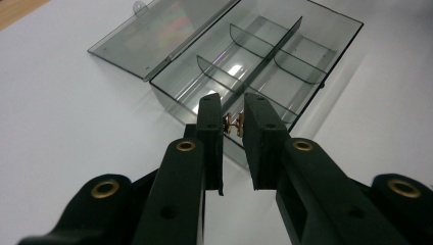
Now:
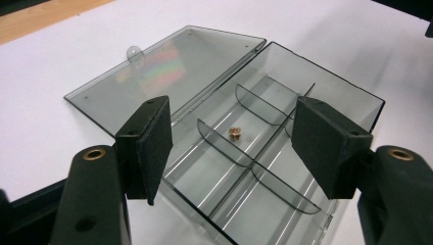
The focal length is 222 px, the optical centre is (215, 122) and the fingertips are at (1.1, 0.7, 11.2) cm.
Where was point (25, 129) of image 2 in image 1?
[62, 78]
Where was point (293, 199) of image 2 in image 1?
[280, 113]
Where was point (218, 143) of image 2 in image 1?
[215, 76]
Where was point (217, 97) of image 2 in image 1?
[212, 36]
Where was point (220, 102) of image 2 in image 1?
[216, 42]
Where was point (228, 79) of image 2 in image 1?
[219, 18]
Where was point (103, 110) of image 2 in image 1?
[121, 58]
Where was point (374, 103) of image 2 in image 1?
[353, 26]
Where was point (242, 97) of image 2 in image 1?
[237, 37]
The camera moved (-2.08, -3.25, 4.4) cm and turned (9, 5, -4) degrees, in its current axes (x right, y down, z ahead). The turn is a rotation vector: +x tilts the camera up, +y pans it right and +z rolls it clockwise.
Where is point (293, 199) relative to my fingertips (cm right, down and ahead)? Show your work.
Match in image 1: (280, 113)
Lens distortion: small
Corrected for the turn = (280, 113) rotated by (-9, -5, 4) degrees = (259, 152)
Shift in y = 152 − 199 = -47 px
Pixels from centre = 152 − 122 = 30 px
Depth = (focal length × move down − pixels from centre × move ahead) / shift = (222 × (-3.25) − 30 × 4.4) / (-47) = (-721.5 − 132) / (-47) = -853.5 / (-47) = 18.2 cm
Right of the camera = (x − centre x) × depth / focal length = (293 − 215) × 18.2 / 222 = 6.4 cm
Down from the camera = (y − centre y) × depth / focal length = (199 − 122) × 18.2 / 222 = 6.3 cm
Offset = (right, down, depth) − fingertips = (6.4, 6.3, 18.2) − (1.1, 0.7, 11.2) = (5.3, 5.6, 7.0) cm
If I closed now, would that point be between the fingertips? no
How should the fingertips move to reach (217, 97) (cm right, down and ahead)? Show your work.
Match in image 1: (212, 36)
Lens distortion: small
Corrected for the turn = (212, 36) rotated by (-9, -5, 4) degrees = (198, 73)
Shift in y = 73 − 97 = -24 px
Pixels from centre = 73 − 122 = -49 px
Depth = (focal length × move down − pixels from centre × move ahead) / shift = (222 × (-3.25) − (-49) × 4.4) / (-24) = (-721.5 − (-215.6)) / (-24) = -505.9 / (-24) = 21.1 cm
Right of the camera = (x − centre x) × depth / focal length = (217 − 215) × 21.1 / 222 = 0.2 cm
Down from the camera = (y − centre y) × depth / focal length = (97 − 122) × 21.1 / 222 = -2.4 cm
Offset = (right, down, depth) − fingertips = (0.2, -2.4, 21.1) − (1.1, 0.7, 11.2) = (-0.9, -3.1, 9.9) cm
If I closed now, would that point be between the fingertips? no
